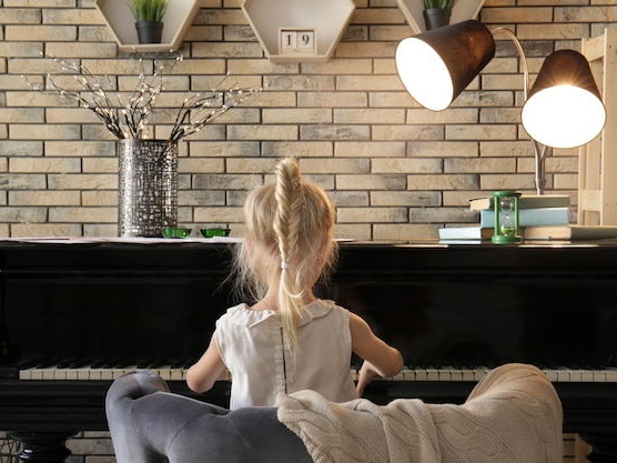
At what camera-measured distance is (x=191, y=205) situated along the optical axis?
135 inches

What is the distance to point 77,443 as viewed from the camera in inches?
138

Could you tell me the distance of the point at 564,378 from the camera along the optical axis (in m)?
2.24

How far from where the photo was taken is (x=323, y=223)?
1888 mm

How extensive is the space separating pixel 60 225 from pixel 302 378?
6.11 ft

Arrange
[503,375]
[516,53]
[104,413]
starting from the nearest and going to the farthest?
[503,375] → [104,413] → [516,53]

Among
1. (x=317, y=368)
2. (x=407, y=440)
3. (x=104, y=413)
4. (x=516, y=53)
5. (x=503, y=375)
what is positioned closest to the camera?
(x=407, y=440)

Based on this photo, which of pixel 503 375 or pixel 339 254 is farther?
pixel 339 254

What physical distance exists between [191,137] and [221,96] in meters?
0.19

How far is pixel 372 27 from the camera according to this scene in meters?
3.39

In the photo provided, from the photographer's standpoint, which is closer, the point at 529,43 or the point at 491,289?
the point at 491,289

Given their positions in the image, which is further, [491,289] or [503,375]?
[491,289]

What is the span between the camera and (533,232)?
2.74 m

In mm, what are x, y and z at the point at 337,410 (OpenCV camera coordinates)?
(41, 251, 1292)

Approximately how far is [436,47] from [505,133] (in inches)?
38.5

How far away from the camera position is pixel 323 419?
1272 mm

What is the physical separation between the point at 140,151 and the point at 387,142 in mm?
1024

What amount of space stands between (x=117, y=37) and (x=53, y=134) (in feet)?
1.45

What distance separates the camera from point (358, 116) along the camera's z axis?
11.2ft

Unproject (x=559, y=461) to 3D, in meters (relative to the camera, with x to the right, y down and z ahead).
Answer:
(0.40, 0.36, 1.45)

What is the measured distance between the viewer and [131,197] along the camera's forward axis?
2787 millimetres

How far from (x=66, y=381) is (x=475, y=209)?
1.34 meters

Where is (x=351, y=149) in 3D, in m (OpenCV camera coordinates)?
(0.16, -0.31, 3.42)
